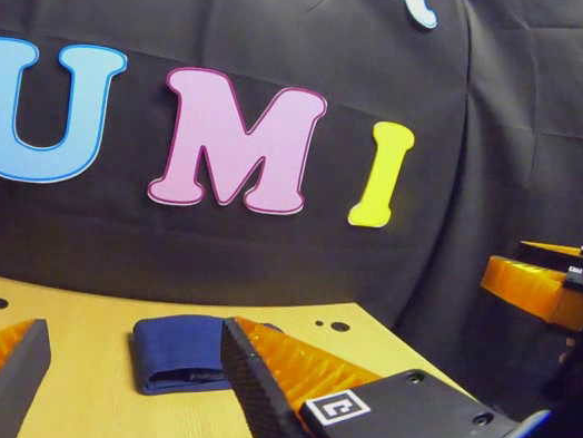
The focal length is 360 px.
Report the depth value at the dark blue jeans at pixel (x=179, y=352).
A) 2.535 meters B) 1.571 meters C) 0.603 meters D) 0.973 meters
C) 0.603 meters
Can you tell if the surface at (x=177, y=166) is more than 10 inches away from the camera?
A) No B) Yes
B) Yes
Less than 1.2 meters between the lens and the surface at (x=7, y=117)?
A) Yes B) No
A) Yes
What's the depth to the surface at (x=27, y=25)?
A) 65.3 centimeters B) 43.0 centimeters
B) 43.0 centimeters
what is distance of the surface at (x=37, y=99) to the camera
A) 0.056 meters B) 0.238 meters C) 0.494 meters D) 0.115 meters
C) 0.494 meters
